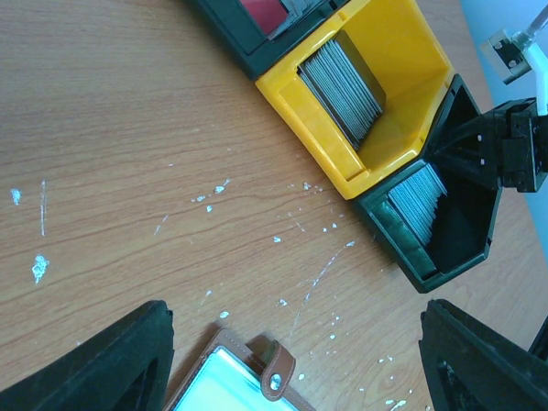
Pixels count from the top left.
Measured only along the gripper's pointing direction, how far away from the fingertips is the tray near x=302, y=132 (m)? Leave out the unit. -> 0.203
